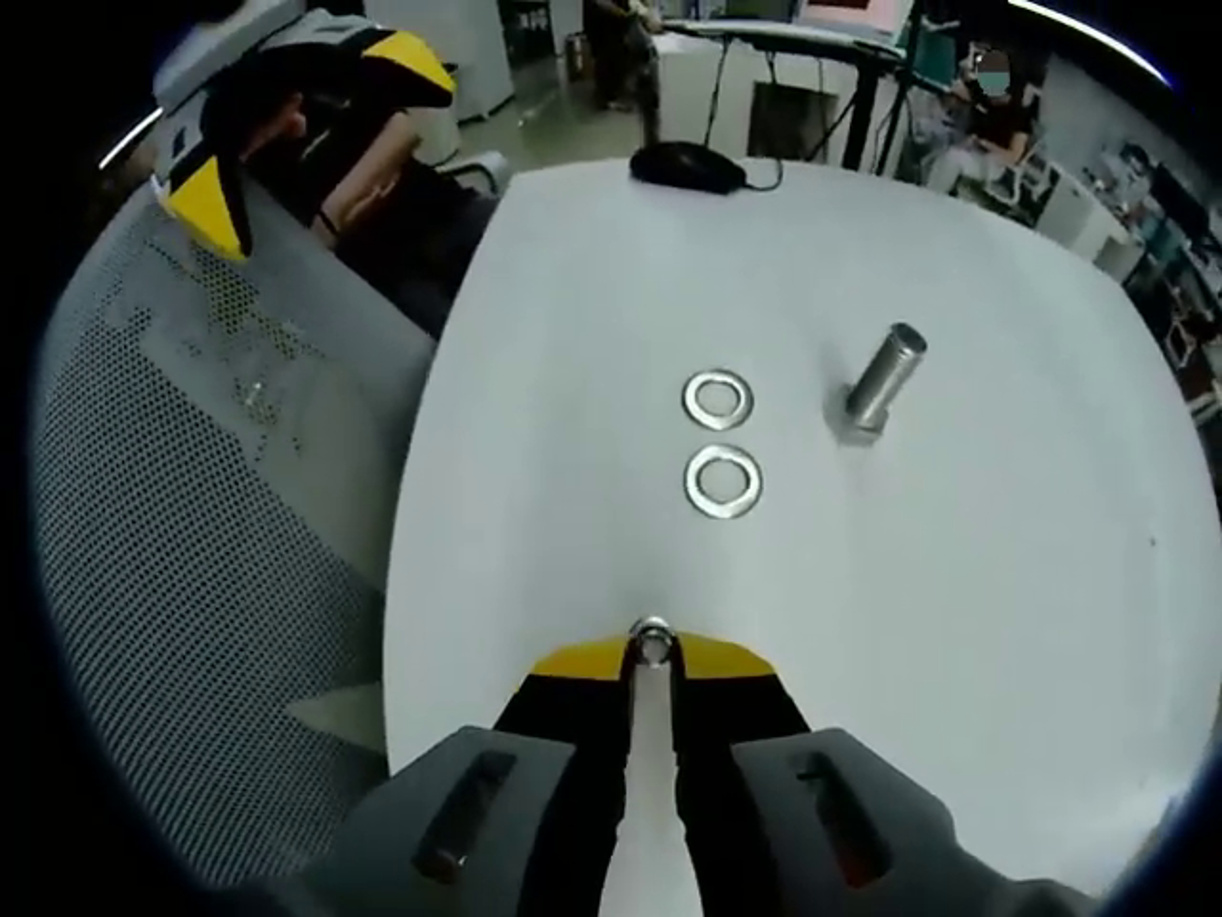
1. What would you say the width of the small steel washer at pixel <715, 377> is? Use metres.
0.036 metres wide.
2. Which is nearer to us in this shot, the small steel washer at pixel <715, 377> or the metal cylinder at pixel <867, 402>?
The metal cylinder, it seems.
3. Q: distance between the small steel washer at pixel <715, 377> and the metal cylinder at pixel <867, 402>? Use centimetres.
About 8.0 centimetres.
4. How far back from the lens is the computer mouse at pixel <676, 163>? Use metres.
The depth is 0.294 metres.
